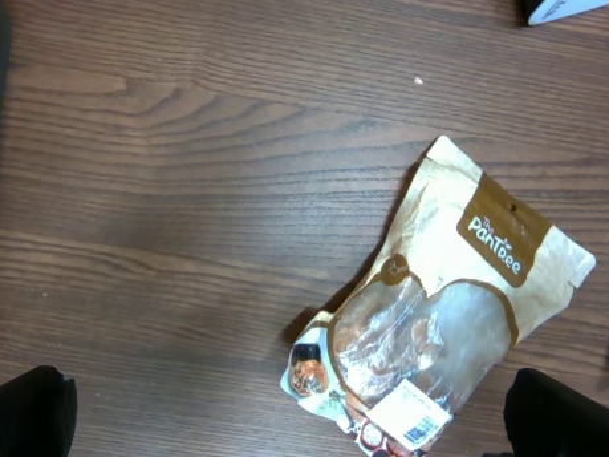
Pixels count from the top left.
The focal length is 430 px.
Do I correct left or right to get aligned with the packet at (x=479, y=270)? right
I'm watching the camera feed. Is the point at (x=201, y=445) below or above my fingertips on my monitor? below
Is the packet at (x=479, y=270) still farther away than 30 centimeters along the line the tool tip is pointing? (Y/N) N
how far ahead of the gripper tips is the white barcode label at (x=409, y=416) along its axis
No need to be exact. 0.15 meters
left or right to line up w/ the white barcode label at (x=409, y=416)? right
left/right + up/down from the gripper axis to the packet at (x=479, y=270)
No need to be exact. right: 0.14 meters and down: 0.08 meters
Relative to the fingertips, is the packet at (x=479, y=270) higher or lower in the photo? higher
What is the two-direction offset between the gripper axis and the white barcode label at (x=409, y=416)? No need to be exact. right: 0.09 meters and down: 0.17 meters
